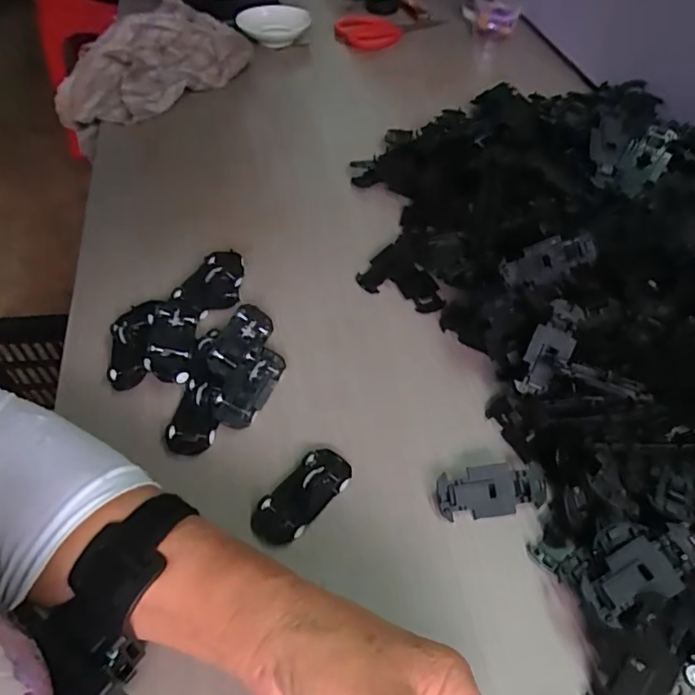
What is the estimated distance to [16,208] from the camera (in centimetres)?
164.3

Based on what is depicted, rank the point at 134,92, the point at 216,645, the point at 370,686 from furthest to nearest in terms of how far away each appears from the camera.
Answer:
the point at 134,92 → the point at 216,645 → the point at 370,686

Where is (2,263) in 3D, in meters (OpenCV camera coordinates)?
(-0.958, -0.232, 1.557)

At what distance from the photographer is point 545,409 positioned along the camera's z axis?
33.7 centimetres

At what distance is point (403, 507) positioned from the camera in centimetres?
32.5

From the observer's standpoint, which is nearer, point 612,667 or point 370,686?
point 370,686

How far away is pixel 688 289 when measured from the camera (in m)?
0.357

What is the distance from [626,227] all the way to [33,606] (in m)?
0.407

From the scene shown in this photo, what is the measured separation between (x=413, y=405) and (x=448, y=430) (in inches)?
1.18

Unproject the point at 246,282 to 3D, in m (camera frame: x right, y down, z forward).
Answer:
(-0.080, -0.051, 0.438)

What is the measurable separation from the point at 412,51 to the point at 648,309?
0.535 meters

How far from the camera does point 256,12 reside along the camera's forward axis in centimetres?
71.2

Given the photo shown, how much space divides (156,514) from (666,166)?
0.399 m

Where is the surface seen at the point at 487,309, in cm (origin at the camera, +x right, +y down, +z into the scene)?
(9.2, -2.4, 35.9)

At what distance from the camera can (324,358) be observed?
1.313 feet

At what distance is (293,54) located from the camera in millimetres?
699

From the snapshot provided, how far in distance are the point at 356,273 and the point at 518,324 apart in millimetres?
143

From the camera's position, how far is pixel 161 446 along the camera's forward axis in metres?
0.348

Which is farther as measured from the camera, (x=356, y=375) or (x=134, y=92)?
(x=134, y=92)

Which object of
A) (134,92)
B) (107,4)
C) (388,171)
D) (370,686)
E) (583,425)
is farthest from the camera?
(107,4)

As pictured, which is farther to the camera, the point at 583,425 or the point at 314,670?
the point at 583,425

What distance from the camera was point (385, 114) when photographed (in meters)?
0.617

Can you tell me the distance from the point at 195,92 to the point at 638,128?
0.461 metres
